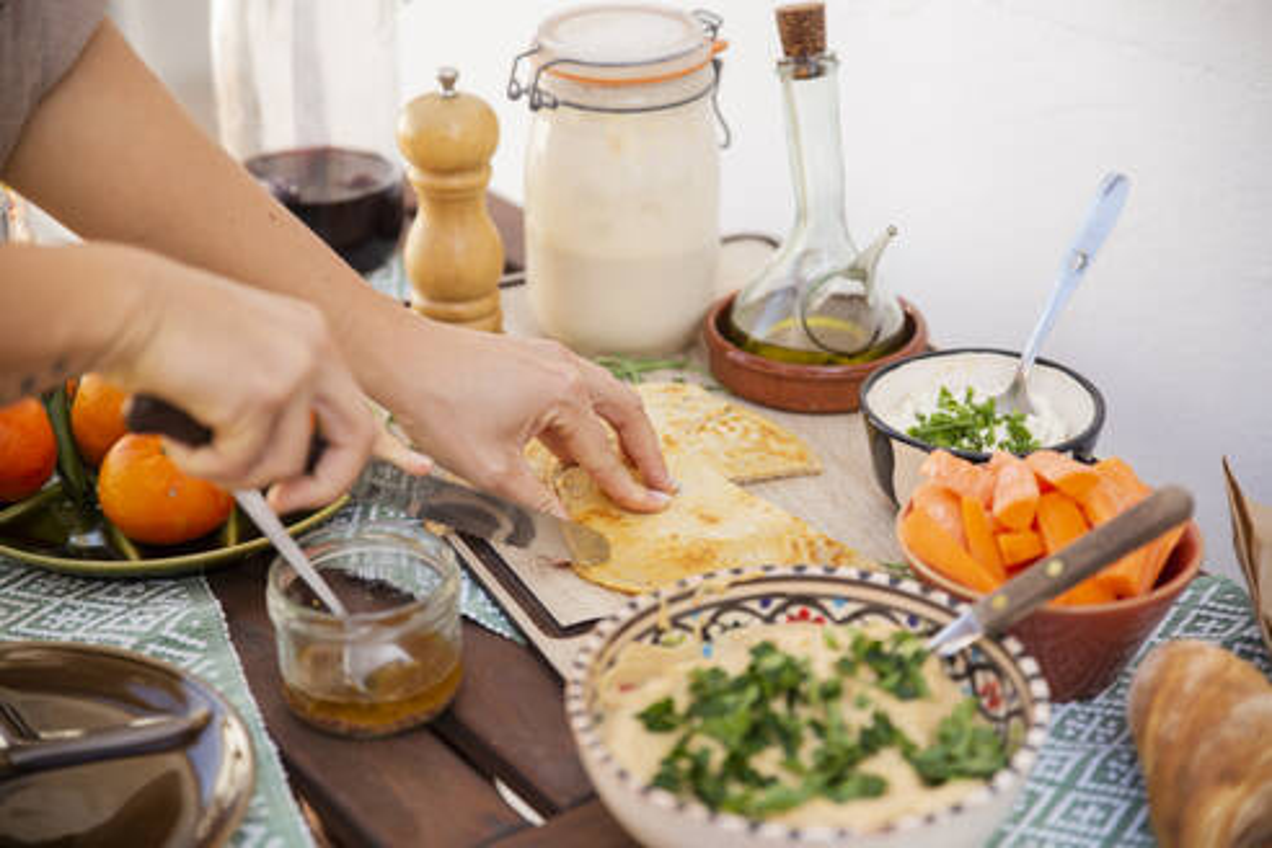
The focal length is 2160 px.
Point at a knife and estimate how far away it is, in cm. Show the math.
Position in the image: (412, 495)
Endpoints: (127, 417), (608, 551)
Span in the image = sqrt((608 - 127)^2 + (551 - 417)^2) = 499 px
Physical span: about 23.1 cm
Depth = focal length * physical span / span in the image = 2160 * 23.1 / 499 = 100.0 cm
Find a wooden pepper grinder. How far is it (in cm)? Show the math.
Position in the image: (451, 208)
Endpoints: (443, 68), (461, 324)
Span in the image = sqrt((461 - 443)^2 + (324 - 68)^2) = 257 px
Physical span: about 14.0 cm
Depth = focal length * physical span / span in the image = 2160 * 14.0 / 257 = 117.7 cm
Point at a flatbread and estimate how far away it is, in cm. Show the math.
Position in the image: (694, 531)
Endpoints: (570, 515), (867, 564)
Span in the image = sqrt((867 - 570)^2 + (564 - 515)^2) = 301 px
Physical span: about 14.2 cm
Depth = focal length * physical span / span in the image = 2160 * 14.2 / 301 = 101.9 cm
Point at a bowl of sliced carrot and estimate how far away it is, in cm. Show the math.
Position in the image: (1035, 526)
Endpoints: (921, 474), (1159, 619)
Span in the image = sqrt((1159 - 921)^2 + (619 - 474)^2) = 279 px
Physical span: about 11.6 cm
Depth = focal length * physical span / span in the image = 2160 * 11.6 / 279 = 89.8 cm
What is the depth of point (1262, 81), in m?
1.106
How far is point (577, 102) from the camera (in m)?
1.149
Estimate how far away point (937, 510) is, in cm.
91.5
